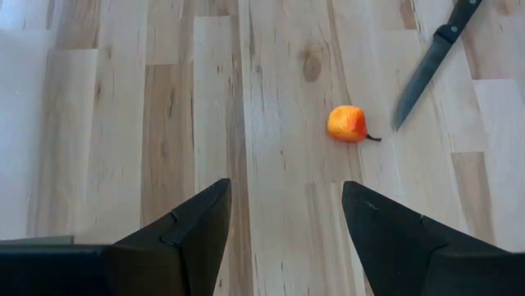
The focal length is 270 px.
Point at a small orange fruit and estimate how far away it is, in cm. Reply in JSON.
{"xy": [347, 119], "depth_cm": 21.3}
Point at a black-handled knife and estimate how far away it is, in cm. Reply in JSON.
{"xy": [447, 34], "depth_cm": 25.5}
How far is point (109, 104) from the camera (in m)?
0.23
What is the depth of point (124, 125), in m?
0.23
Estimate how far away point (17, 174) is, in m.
0.22
